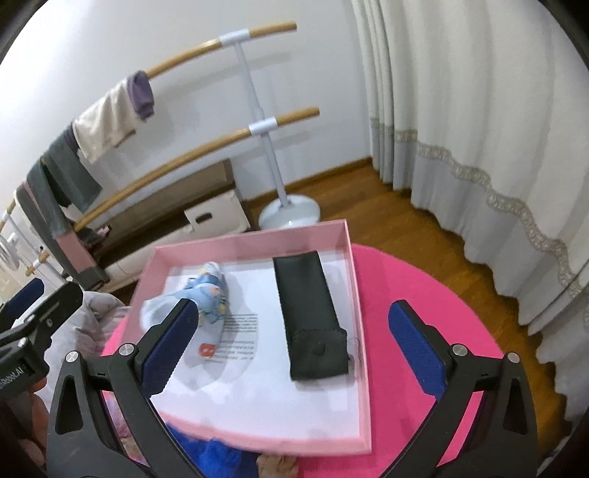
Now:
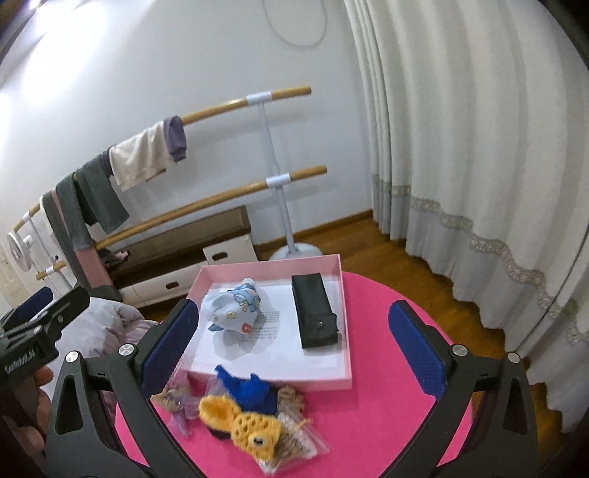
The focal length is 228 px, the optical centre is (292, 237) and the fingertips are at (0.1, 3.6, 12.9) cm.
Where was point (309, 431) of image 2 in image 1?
out of view
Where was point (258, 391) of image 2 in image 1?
[226, 465]
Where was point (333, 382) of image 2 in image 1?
[343, 443]
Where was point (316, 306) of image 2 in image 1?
[312, 313]
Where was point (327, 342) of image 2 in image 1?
[331, 374]
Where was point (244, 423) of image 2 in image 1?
out of view
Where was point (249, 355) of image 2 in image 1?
[217, 384]
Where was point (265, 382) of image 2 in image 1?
[235, 450]
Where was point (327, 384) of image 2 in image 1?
[333, 445]
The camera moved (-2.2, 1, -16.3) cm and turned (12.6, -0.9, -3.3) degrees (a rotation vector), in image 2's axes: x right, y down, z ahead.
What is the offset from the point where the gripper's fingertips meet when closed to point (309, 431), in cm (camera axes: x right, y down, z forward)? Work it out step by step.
Same point in image 1: out of view, so can't triangulate
Depth ~ 20.4 cm
Right of the camera ~ 2.1 cm
Down from the camera ~ 24.0 cm
From the fingertips = (right, down, depth) - fingertips = (2.1, 24.0, 20.4) - (0.1, 3.6, 12.9) = (2.0, 20.4, 7.5) cm
Is that point where the fingertips would close? no
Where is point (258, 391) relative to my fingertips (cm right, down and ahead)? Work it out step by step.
Same point in image 1: (226, 465)
Lens distortion: too large to triangulate
Depth ~ 22.5 cm
Right of the camera ~ -4.0 cm
Down from the camera ~ 18.6 cm
From the fingertips = (right, down, depth) - fingertips = (-4.0, 18.6, 22.5) - (0.1, 3.6, 12.9) = (-4.1, 15.0, 9.6) cm
Is that point where the fingertips would close? no
